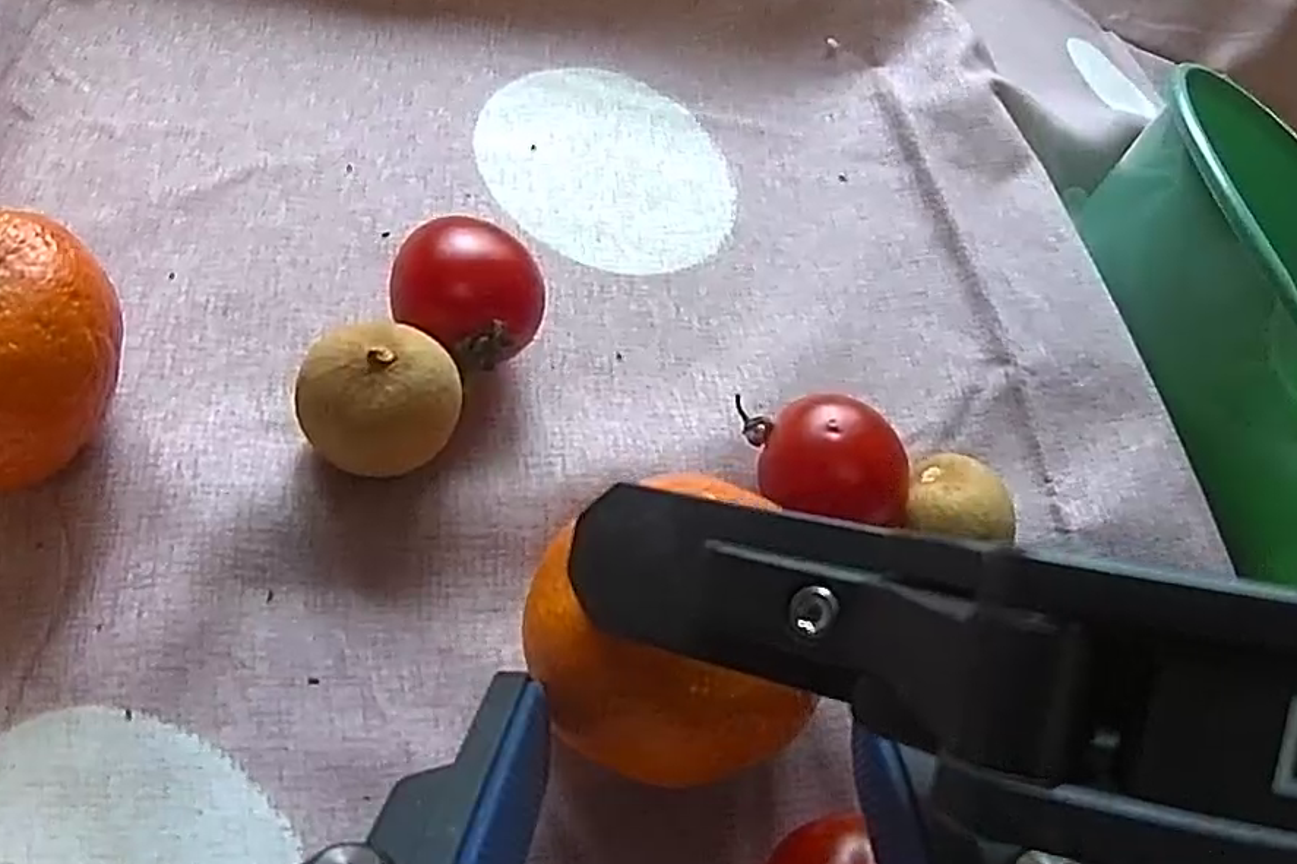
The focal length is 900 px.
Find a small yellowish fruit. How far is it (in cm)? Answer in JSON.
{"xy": [375, 385], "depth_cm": 12.9}
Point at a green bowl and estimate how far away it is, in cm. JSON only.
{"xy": [1277, 325], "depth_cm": 17.7}
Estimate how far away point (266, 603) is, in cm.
12.7
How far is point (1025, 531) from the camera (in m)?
0.196
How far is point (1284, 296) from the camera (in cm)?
17.3
